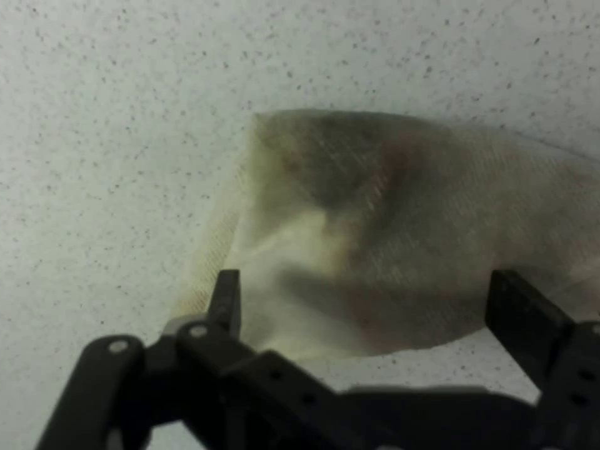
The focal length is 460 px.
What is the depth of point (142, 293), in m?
0.251
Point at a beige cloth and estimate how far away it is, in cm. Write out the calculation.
Position in the image: (378, 205)
Opposite edges: (422, 120), (422, 347)
Size in the image = 347 - 120 = 227 px
Physical size ~ 9.4 cm
Depth = focal length * physical size / size in the image = 460 * 9.4 / 227 = 19.0 cm
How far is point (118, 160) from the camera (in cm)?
21.5
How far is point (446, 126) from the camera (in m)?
0.174
